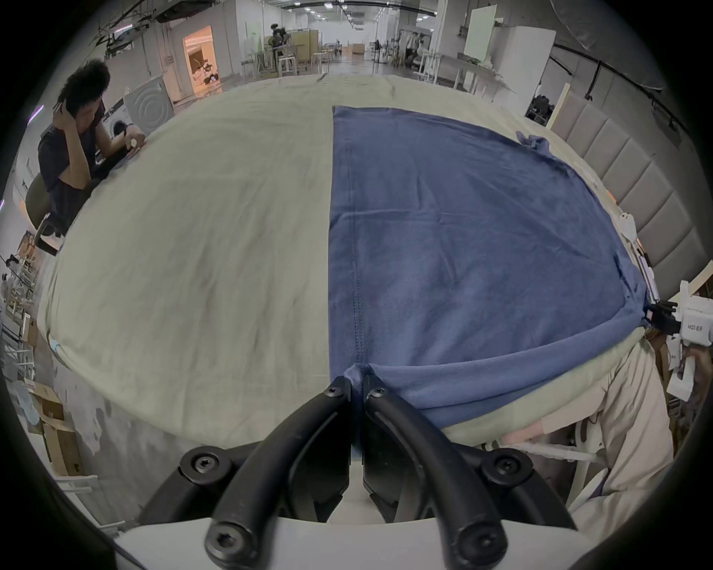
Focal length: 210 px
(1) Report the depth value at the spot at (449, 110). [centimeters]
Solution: 36.9 cm
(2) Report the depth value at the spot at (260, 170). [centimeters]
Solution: 19.6 cm
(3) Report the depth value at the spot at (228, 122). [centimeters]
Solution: 28.7 cm
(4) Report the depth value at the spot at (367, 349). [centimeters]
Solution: 12.8 cm
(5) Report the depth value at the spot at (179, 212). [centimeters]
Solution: 16.7 cm
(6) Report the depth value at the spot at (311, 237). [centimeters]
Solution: 15.7 cm
